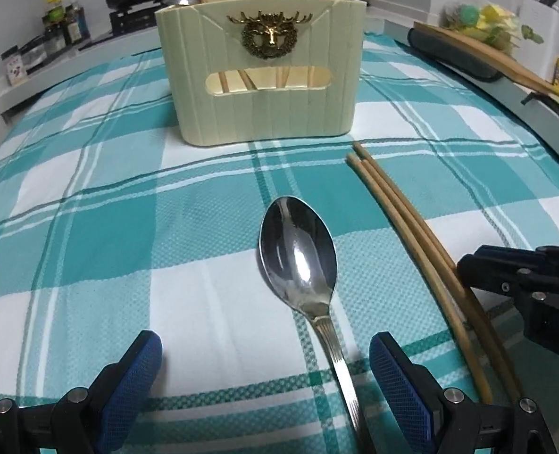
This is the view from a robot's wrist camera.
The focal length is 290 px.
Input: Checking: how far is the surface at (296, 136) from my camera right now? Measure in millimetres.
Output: 248
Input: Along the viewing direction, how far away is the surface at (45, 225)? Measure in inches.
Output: 7.3
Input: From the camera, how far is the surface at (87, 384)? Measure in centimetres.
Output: 11.0
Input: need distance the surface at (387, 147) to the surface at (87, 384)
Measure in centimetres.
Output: 28.0
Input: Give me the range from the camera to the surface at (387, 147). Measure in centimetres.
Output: 24.2
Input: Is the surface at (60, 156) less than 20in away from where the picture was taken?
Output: Yes.
